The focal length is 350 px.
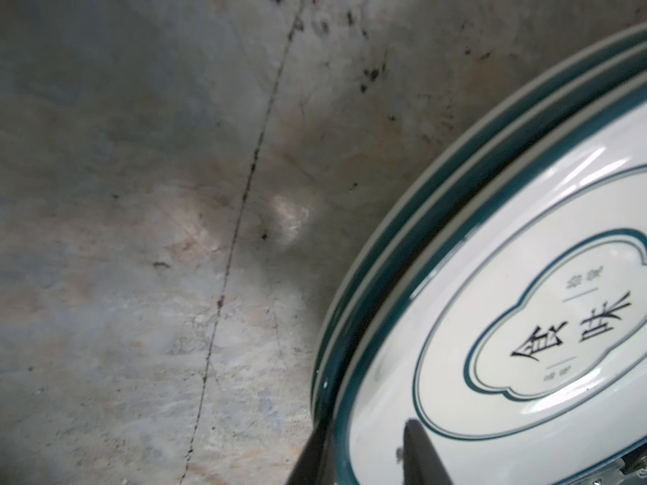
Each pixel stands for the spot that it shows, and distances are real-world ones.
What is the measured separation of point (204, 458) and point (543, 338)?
0.463 ft

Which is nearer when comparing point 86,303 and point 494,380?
point 86,303

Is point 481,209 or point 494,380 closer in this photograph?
point 481,209

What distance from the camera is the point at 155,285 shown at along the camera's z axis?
0.335ft

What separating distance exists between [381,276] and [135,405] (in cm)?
10.0

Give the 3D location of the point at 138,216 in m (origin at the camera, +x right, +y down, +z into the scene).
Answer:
(-0.043, -0.006, 0.091)

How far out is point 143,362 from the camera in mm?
117

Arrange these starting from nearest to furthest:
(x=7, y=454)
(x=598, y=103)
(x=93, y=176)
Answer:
(x=598, y=103) → (x=93, y=176) → (x=7, y=454)

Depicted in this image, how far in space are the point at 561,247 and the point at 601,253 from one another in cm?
1.9

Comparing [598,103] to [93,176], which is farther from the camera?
[93,176]

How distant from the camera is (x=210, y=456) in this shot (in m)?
0.153

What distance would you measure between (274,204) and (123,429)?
0.095m

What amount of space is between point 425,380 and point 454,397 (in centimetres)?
2.3

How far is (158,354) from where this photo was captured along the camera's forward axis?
116 millimetres

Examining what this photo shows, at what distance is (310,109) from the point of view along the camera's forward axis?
0.273ft

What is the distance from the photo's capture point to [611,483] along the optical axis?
325mm

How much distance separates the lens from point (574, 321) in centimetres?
12.2

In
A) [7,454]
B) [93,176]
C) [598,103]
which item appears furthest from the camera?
[7,454]

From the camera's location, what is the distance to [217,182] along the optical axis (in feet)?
0.293

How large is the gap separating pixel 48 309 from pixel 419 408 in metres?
0.115

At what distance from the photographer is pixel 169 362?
4.69 inches

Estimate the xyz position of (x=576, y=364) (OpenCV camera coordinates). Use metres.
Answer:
(0.109, 0.049, 0.140)

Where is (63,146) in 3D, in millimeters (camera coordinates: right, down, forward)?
(-52, -19, 79)
